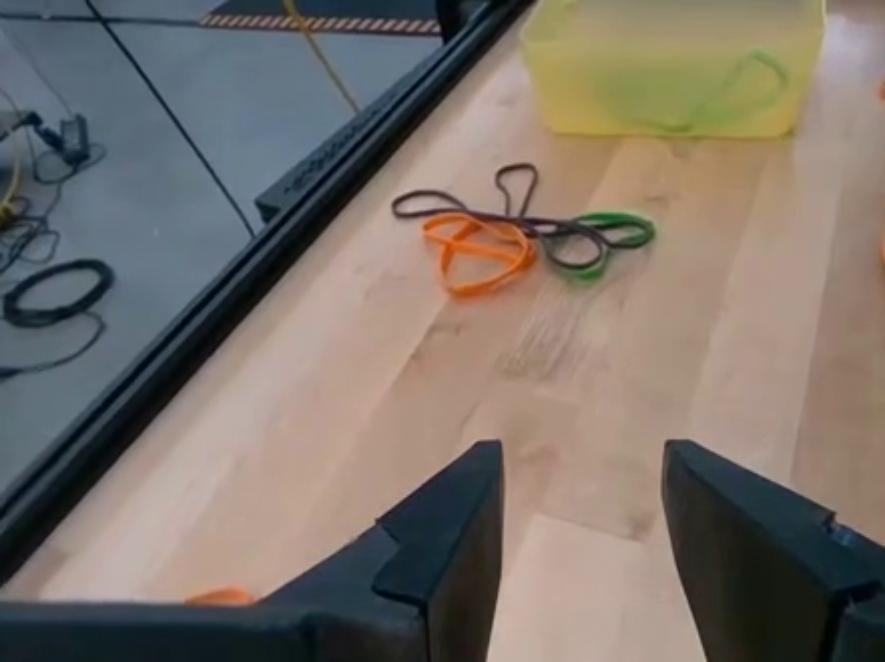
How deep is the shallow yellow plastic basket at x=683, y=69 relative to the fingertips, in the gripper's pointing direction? Roughly 33.7 centimeters.
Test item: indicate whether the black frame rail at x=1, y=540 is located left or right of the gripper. Left.
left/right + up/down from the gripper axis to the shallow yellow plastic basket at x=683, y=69 Right: 8.5 centimeters, up: 9.2 centimeters.
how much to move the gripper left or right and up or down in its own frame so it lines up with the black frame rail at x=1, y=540 Left: 23.6 centimeters, down: 10.9 centimeters.
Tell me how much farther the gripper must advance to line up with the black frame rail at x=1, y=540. Roughly 13.7 centimeters.
